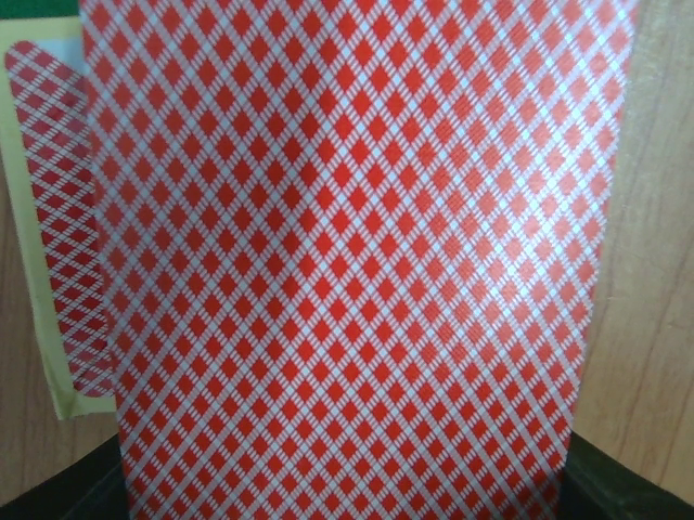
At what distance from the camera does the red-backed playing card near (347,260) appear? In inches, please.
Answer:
Around 2.2 inches.
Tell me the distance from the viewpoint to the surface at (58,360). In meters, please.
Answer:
I'd estimate 0.071 meters.
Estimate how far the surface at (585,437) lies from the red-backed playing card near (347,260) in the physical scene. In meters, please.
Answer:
Around 0.084 meters, point to point.
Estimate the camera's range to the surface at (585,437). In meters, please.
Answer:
Maybe 0.100 meters.
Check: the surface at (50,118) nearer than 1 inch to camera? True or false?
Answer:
false
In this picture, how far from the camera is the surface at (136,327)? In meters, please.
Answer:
The camera is 0.058 meters from the surface at (136,327).
